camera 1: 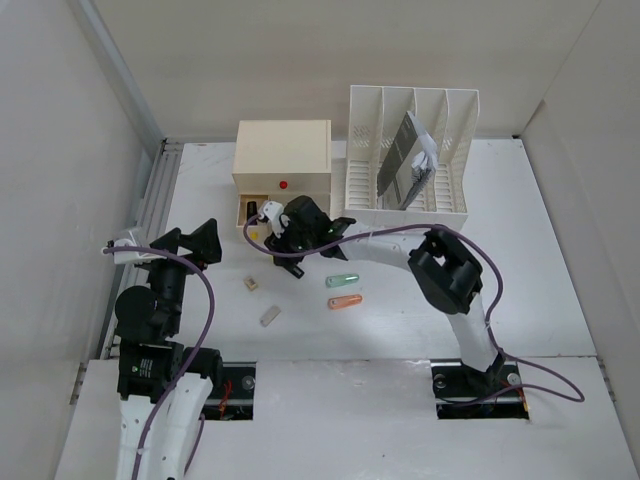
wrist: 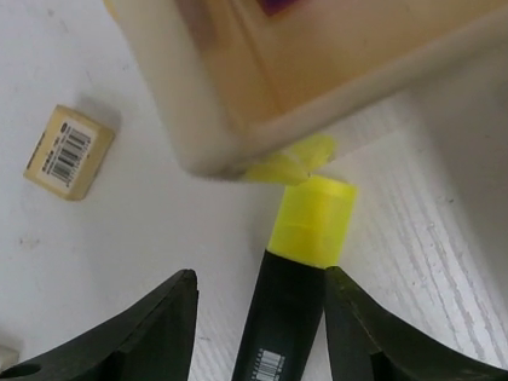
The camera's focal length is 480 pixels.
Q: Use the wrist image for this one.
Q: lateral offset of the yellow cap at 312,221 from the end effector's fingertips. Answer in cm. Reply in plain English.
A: About 1.8 cm to the right, I think.
